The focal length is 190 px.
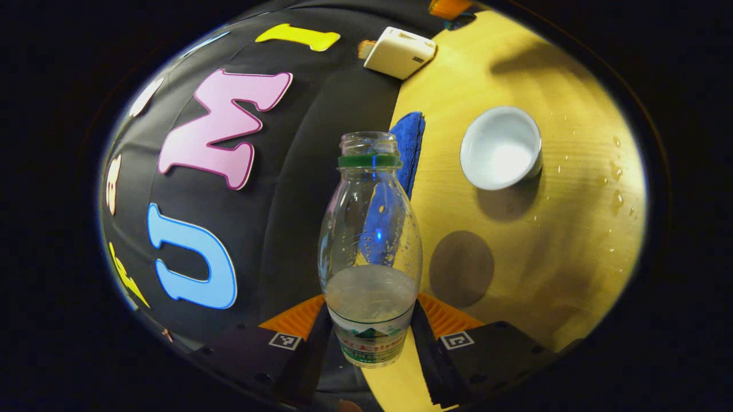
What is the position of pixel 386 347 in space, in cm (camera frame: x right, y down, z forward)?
(1.4, 11.3, 9.5)

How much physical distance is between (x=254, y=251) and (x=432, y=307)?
0.41m

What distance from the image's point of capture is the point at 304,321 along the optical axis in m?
0.09

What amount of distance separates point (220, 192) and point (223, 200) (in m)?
0.02

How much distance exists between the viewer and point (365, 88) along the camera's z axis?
416 mm

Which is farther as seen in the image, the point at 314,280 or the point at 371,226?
the point at 314,280

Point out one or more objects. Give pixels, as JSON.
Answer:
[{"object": "water bottle", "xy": [370, 252]}, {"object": "desk", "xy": [550, 239]}, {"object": "open teacup", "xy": [501, 147]}]

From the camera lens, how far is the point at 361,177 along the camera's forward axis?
0.09 meters

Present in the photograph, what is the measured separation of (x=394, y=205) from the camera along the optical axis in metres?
0.09

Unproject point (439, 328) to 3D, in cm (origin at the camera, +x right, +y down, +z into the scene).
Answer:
(4.1, 7.8, 7.8)

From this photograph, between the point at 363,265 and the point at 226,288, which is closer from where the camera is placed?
the point at 363,265

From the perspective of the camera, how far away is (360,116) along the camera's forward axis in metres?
0.42

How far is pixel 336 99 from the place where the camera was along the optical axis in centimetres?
38.8

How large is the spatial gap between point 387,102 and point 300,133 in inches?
11.07

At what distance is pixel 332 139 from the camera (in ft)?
1.32

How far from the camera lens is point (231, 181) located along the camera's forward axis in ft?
1.04

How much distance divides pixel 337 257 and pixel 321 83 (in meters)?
0.50
